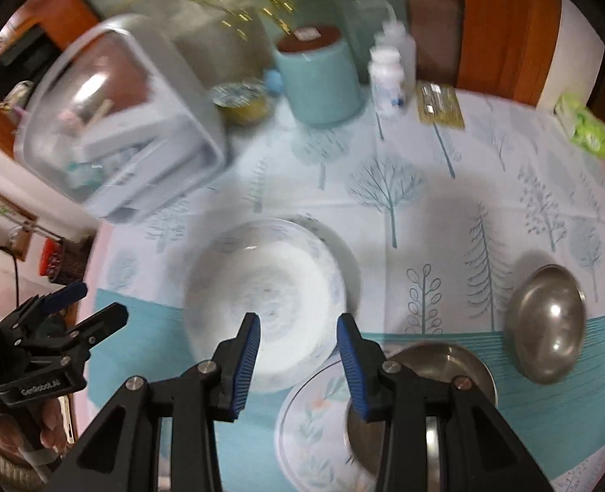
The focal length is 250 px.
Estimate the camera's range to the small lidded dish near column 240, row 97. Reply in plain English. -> The small lidded dish near column 240, row 97 sits about 349 mm away.
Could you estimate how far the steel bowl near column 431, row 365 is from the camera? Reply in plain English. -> The depth is 146 mm.
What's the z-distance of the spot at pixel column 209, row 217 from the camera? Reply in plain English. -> The camera is 324 mm from the spot at pixel column 209, row 217.
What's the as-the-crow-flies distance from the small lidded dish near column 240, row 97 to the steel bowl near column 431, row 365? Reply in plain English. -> ~434 mm
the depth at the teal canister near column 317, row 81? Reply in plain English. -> The teal canister near column 317, row 81 sits about 261 mm away.
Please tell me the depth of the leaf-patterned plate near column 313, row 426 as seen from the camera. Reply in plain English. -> Roughly 197 mm.
